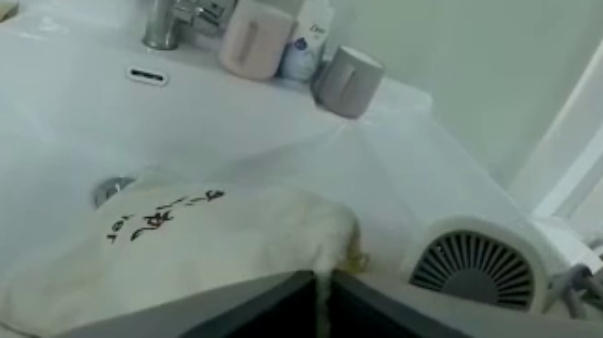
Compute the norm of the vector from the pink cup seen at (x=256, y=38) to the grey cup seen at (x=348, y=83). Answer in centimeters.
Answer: 14 cm
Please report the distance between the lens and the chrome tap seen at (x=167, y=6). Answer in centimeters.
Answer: 32 cm
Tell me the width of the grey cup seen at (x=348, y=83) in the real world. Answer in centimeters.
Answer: 9 cm
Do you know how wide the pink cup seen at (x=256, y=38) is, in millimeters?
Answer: 81 mm
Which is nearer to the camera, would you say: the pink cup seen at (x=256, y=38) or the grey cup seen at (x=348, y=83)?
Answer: the pink cup
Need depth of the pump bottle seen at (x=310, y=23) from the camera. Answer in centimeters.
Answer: 38 cm
